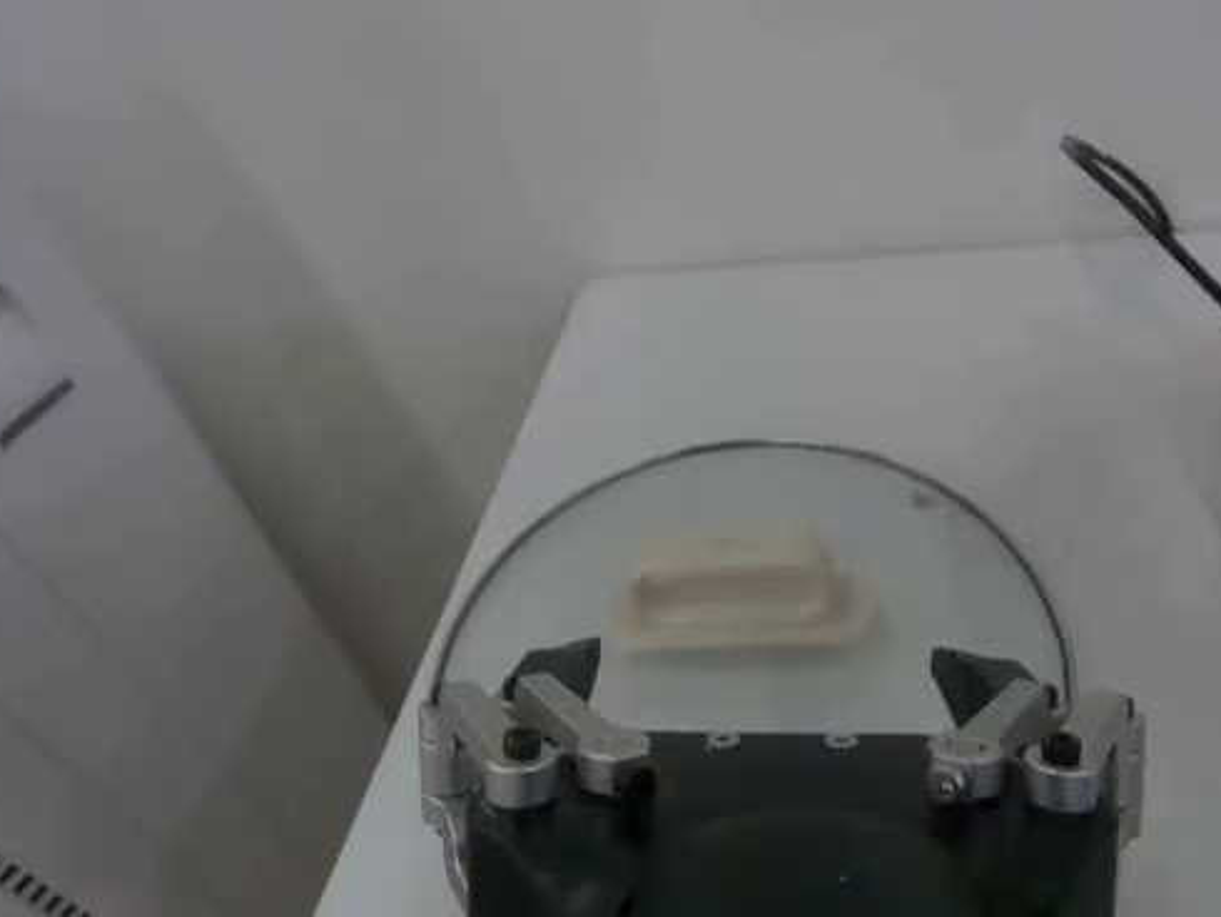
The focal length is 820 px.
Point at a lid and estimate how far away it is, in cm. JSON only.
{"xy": [928, 564], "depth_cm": 38.4}
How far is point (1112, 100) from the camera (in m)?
0.539
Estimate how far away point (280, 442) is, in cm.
76.0
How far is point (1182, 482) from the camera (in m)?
0.407
